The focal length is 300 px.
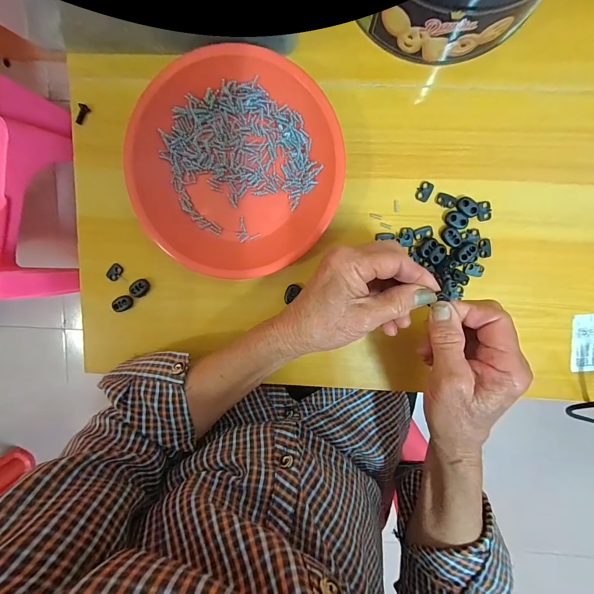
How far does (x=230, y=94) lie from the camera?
0.909 feet

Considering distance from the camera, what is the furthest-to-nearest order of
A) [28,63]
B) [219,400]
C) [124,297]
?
1. [28,63]
2. [124,297]
3. [219,400]

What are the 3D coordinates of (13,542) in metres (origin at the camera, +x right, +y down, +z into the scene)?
(-0.152, 0.132, 0.162)

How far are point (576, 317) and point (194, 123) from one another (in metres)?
0.42

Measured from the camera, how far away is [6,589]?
5.64 inches

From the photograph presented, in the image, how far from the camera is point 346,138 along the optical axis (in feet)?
0.94

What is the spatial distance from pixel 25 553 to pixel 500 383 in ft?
0.98

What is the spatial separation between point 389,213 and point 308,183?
0.08 meters

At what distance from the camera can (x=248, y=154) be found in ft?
0.94

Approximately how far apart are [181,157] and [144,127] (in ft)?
0.12

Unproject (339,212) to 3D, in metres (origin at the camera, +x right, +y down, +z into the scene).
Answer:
(0.041, -0.083, 0.295)

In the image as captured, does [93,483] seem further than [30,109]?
No

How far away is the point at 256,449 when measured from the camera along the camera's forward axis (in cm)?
27.4

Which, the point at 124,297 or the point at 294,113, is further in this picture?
the point at 124,297

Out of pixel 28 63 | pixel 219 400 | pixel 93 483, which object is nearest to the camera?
pixel 93 483

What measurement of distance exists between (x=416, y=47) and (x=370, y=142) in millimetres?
80

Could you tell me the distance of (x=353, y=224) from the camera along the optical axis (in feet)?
0.97

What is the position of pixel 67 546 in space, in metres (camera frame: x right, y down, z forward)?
(-0.130, 0.141, 0.171)

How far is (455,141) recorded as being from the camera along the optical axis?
0.927 feet

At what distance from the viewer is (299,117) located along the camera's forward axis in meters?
0.28

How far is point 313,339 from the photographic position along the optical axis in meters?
0.23

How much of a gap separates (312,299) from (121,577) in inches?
7.18

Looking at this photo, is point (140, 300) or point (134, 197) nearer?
point (134, 197)
